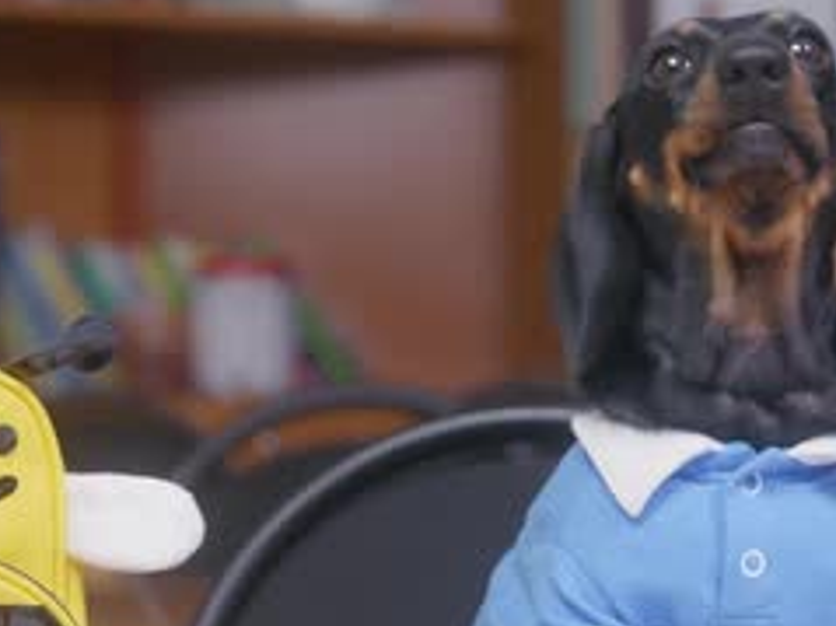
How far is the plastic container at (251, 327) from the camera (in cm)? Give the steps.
Edges: (240, 253), (240, 401)
Physical span ≈ 19.7 cm
Span in the image = 401 − 253 = 148 px
Focal length ≈ 2900 px
Distance from the camera = focal length × physical span ÷ span in the image = 2900 × 19.7 ÷ 148 = 386.0 cm
